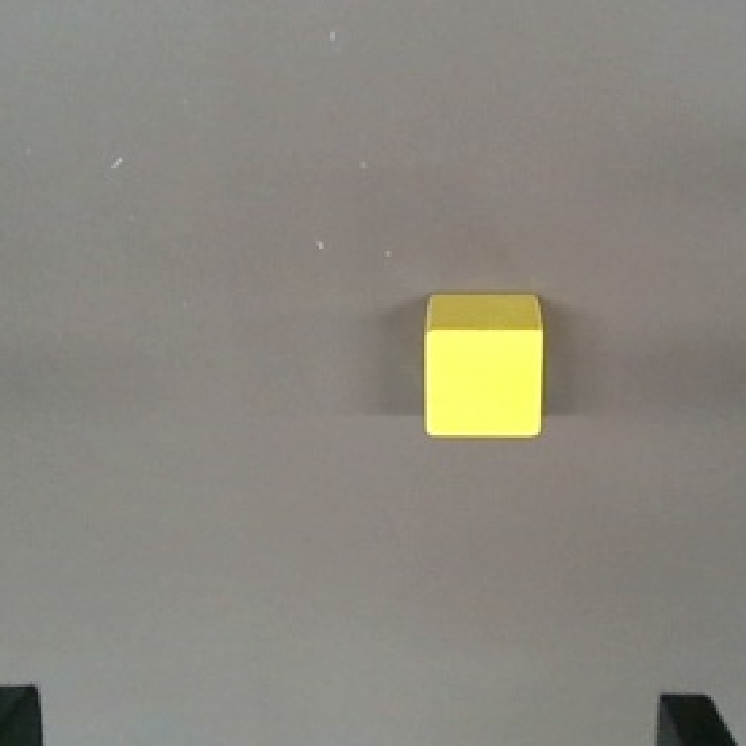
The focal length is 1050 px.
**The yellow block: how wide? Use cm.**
4.8 cm

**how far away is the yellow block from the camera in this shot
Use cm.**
The camera is 43.5 cm from the yellow block.

